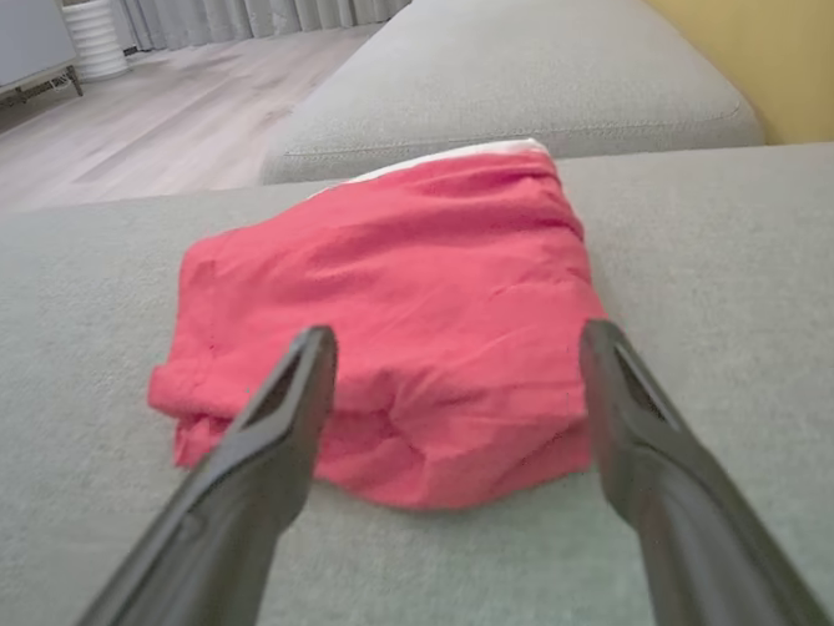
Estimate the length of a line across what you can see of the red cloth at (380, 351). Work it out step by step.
Actual size: about 16.3 cm
Edges: (158, 409), (596, 296)
Size in pixels = sqrt((596 - 158)^2 + (409 - 296)^2) = 452 px
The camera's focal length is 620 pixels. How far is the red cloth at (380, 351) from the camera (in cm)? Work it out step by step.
Distance = focal length * actual size / size in pixels = 620 * 16.3 / 452 = 22.4 cm
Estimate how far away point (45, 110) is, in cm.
261.1
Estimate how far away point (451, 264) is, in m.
0.228
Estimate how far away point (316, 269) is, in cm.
23.9
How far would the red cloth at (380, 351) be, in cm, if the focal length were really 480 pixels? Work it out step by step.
Distance = focal length * actual size / size in pixels = 480 * 16.3 / 452 = 17.3 cm
